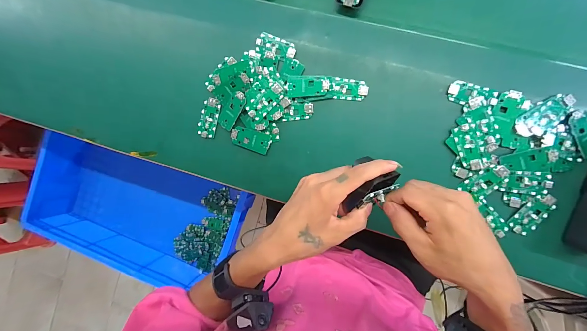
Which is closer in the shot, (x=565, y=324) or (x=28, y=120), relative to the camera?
(x=28, y=120)

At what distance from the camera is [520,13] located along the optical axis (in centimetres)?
45.8

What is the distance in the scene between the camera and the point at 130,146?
45.4 centimetres

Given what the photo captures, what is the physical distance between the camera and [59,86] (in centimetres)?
46.8

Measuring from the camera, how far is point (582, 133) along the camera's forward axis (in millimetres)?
344

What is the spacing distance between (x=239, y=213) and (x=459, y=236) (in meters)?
0.547

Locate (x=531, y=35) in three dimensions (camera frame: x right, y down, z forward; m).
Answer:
(0.412, -0.225, 0.451)

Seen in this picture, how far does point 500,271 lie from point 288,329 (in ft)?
0.740

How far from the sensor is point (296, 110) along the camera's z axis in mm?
407

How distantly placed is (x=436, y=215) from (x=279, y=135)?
254 mm

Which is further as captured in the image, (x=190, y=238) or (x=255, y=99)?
(x=190, y=238)

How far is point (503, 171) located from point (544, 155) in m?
0.054

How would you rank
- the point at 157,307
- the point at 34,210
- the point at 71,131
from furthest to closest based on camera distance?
the point at 34,210
the point at 71,131
the point at 157,307

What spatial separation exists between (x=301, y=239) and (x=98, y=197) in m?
0.937

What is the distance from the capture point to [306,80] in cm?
39.3

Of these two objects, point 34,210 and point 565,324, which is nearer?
point 565,324

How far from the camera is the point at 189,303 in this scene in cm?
33.4

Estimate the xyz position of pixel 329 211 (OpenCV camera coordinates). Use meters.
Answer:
(0.037, 0.046, 0.260)

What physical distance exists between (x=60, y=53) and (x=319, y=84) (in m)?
0.474

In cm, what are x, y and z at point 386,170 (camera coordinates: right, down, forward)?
(9.4, 0.5, 26.3)

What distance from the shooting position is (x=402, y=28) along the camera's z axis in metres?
0.385

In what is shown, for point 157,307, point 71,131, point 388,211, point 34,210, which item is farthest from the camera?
point 34,210

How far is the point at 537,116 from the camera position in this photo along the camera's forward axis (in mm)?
351
